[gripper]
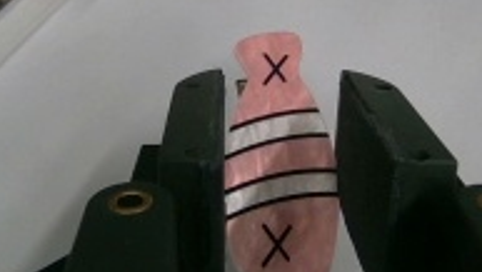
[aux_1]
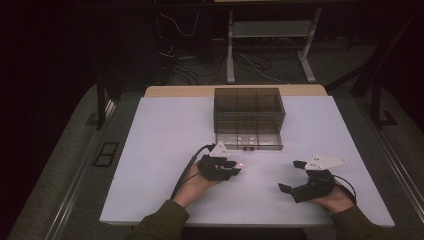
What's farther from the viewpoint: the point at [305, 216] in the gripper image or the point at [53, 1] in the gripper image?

the point at [53, 1] in the gripper image

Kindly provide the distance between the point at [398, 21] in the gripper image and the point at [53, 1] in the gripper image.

approx. 0.103 m

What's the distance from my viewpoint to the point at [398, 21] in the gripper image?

approx. 0.164 m

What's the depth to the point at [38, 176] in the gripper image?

approx. 0.130 m

